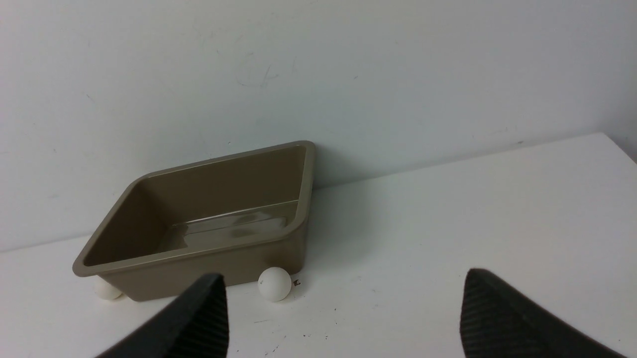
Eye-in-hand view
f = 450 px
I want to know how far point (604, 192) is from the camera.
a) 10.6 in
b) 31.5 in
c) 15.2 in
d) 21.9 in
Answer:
d
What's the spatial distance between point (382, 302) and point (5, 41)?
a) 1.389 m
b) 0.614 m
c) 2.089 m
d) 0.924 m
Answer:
b
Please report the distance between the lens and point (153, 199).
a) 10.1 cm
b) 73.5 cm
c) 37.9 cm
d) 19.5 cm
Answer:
b
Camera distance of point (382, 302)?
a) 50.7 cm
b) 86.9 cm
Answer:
a
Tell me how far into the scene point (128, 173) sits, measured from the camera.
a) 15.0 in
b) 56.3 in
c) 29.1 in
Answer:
c
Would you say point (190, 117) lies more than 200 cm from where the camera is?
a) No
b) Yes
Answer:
a
